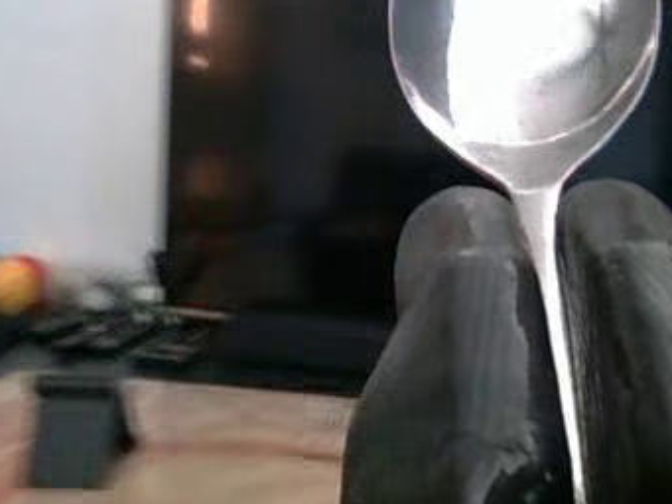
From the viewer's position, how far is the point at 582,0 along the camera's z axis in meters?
0.109

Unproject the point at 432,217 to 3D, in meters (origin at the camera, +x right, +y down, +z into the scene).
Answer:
(0.011, -0.004, 0.091)

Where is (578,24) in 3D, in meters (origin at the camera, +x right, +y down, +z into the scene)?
(0.035, -0.032, 0.109)

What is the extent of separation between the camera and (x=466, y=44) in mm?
113

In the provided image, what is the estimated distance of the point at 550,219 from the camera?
0.096m

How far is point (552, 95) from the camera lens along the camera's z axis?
0.110 m

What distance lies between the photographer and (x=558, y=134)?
0.109 m

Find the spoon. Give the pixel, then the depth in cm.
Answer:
[527, 0], 11.0 cm

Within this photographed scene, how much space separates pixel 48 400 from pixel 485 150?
1.857 feet

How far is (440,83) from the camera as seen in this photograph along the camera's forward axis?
115mm

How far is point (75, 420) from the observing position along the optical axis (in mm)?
598

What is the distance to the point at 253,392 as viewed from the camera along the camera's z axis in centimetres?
77.8
